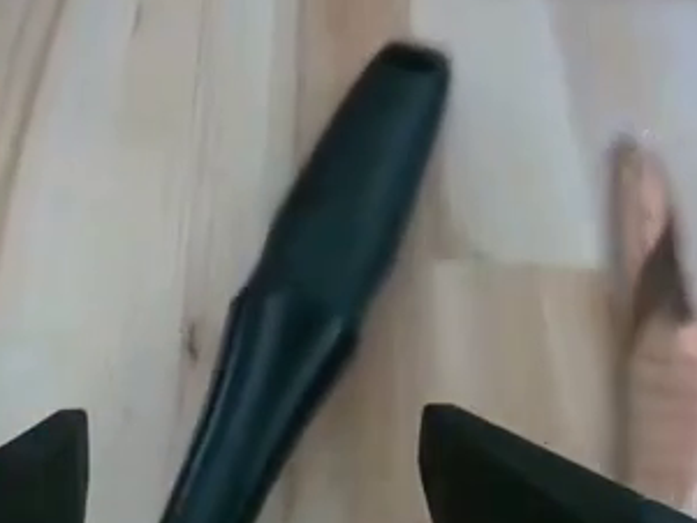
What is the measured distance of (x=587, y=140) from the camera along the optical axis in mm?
229

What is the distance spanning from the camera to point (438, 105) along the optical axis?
0.696 feet

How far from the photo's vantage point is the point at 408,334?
188 millimetres

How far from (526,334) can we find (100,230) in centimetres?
11.0

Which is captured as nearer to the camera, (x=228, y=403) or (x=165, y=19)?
(x=228, y=403)

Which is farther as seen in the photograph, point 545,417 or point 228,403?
point 545,417

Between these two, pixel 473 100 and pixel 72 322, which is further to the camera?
pixel 473 100

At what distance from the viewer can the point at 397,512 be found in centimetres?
16.3

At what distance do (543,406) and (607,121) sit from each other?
0.093 m

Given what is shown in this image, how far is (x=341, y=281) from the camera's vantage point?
16.7 cm

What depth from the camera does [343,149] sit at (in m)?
0.189

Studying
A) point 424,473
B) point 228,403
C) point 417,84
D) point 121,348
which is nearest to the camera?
point 424,473

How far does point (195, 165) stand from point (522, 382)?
0.332ft

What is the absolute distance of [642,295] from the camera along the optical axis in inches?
7.97

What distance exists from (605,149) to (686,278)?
0.043 m

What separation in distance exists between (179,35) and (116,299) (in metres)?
0.095

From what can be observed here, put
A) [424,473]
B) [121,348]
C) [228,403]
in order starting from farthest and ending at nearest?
1. [121,348]
2. [228,403]
3. [424,473]

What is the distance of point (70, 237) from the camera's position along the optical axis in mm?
189

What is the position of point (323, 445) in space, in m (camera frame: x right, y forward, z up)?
(-0.006, 0.169, -0.041)

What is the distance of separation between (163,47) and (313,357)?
0.403 ft

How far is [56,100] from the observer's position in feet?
0.699

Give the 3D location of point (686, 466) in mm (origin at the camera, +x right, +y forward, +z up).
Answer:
(73, 179, -46)

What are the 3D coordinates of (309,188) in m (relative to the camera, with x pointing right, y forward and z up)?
(-0.010, 0.182, 0.017)
